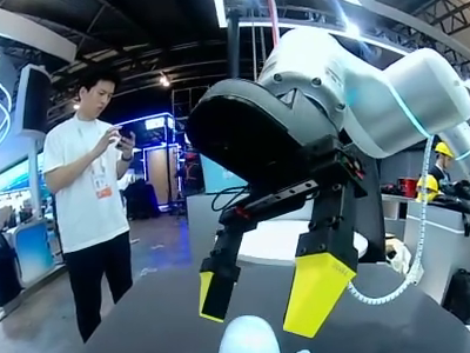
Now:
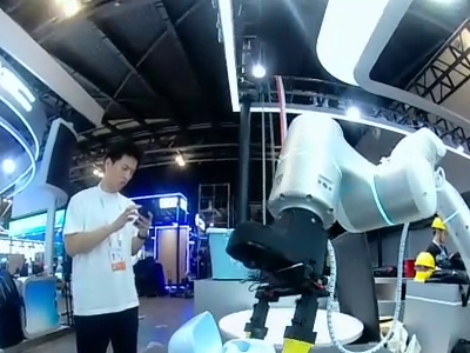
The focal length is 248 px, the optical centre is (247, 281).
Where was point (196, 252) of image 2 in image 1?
[188, 169]
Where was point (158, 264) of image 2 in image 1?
[149, 185]
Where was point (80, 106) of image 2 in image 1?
[50, 47]
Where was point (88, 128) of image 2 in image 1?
[62, 67]
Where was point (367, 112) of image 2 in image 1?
[368, 31]
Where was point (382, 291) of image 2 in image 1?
[385, 208]
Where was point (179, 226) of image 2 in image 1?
[168, 145]
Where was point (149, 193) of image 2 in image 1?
[134, 117]
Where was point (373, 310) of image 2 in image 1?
[379, 228]
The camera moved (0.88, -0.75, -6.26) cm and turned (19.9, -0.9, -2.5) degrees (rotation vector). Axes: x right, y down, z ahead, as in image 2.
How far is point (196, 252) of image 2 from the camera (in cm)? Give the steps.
In image 1: (188, 169)
Lens distortion: too large to triangulate
Estimated depth ≈ 549.4 cm
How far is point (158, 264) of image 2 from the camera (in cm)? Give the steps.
In image 1: (149, 185)
Lens distortion: too large to triangulate
Estimated depth ≈ 544.9 cm
